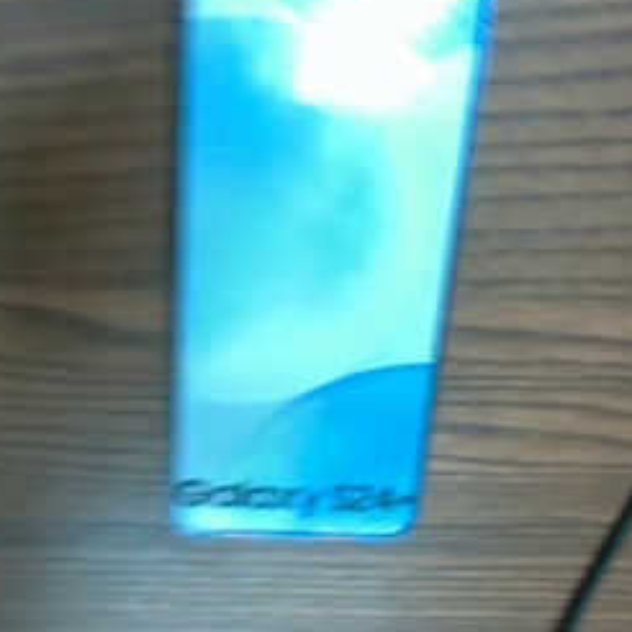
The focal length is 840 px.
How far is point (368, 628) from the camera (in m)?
0.28
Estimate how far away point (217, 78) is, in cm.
20.3
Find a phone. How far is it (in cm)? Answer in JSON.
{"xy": [335, 47], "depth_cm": 20.3}
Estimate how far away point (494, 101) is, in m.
0.22
